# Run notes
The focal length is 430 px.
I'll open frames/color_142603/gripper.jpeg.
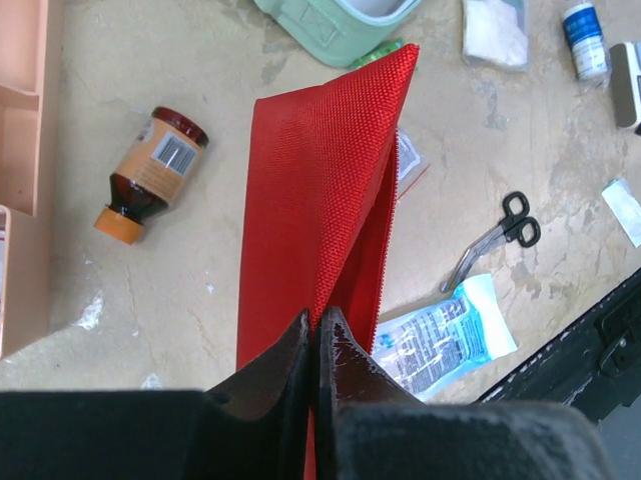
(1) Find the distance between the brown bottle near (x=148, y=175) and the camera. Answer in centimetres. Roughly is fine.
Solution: ~30 cm
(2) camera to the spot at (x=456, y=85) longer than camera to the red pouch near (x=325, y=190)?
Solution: yes
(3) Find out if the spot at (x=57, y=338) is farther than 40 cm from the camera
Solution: no
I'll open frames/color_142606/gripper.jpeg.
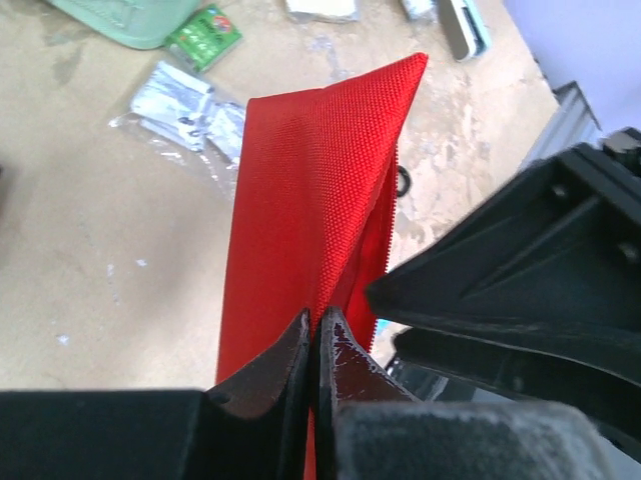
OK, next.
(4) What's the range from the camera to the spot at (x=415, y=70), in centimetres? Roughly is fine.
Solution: ~13 cm
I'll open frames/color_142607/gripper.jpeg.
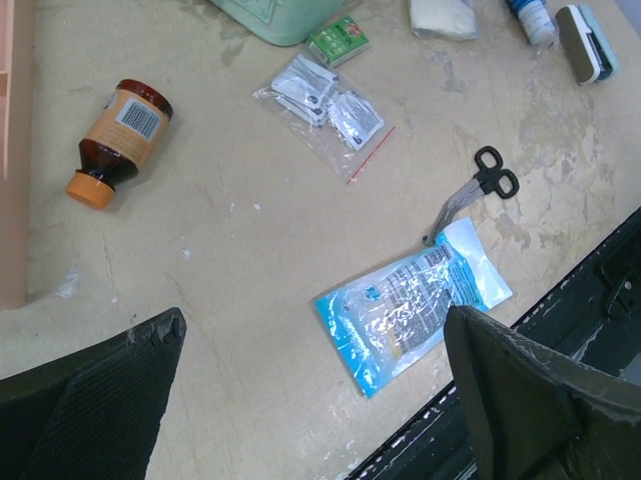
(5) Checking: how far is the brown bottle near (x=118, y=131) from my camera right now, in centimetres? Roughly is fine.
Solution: ~32 cm
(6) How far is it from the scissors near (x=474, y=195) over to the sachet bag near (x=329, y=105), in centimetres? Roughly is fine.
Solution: ~18 cm
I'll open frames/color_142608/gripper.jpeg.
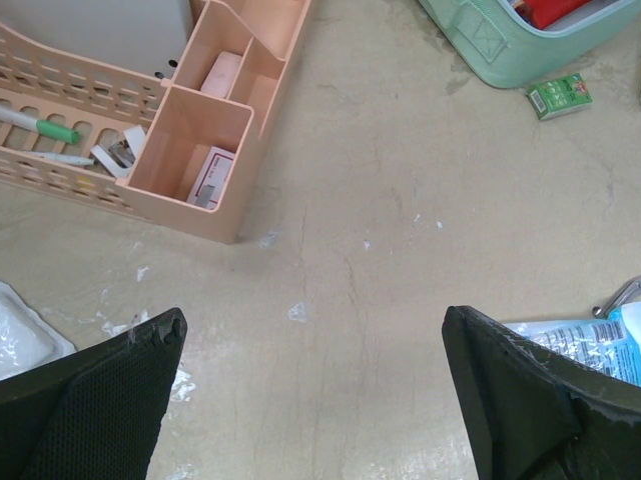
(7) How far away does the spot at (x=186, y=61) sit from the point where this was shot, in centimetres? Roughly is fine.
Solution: ~32 cm
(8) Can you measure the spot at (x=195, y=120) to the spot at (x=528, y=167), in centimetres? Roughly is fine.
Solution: ~31 cm
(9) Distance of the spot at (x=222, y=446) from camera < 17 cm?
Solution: no
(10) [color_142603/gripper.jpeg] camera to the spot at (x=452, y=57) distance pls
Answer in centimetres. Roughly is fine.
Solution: ~44 cm
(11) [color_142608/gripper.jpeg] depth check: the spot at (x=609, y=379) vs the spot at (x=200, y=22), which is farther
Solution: the spot at (x=200, y=22)
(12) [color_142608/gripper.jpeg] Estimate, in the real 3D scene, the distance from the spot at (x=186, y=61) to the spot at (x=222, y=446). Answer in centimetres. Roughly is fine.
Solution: ~29 cm
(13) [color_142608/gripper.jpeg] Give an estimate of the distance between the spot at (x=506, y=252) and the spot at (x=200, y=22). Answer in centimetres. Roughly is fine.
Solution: ~32 cm
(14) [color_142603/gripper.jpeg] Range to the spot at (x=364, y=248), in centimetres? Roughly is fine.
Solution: ~17 cm
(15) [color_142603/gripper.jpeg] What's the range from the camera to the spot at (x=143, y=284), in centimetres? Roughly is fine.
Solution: ~34 cm
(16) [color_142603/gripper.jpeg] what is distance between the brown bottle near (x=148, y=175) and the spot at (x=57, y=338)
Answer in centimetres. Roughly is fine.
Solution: ~14 cm
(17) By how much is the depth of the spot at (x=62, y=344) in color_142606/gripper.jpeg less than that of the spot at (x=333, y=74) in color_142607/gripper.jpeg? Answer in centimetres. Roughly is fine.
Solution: 12 cm
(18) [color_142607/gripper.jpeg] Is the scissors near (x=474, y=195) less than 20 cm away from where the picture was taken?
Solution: no
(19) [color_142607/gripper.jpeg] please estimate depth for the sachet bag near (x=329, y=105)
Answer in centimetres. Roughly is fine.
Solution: ~41 cm
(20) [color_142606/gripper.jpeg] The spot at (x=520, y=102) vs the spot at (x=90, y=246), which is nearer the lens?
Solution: the spot at (x=90, y=246)
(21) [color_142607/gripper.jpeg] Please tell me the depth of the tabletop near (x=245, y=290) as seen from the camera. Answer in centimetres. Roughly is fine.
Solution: ~36 cm
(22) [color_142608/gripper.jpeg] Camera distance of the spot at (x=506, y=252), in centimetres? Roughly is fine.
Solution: ~39 cm
